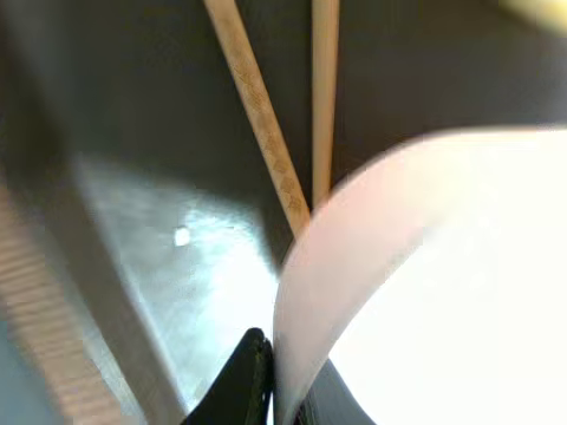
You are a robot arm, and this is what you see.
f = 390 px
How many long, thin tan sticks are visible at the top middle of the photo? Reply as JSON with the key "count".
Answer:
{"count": 2}
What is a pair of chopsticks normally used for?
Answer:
They are normally used for picking up and eating food.
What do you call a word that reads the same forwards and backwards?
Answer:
A palindrome
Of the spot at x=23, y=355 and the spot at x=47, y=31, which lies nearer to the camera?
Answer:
spot at x=47, y=31
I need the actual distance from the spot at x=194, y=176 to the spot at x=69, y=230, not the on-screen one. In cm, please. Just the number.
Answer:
4.4
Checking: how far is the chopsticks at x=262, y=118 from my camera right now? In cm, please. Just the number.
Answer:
11.6
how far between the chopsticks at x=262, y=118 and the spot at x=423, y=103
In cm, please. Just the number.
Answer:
5.3
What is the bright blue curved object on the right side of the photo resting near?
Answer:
The curved object on the right is white or pale pinkish, not bright blue.
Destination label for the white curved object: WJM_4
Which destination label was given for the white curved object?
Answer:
WJM_4
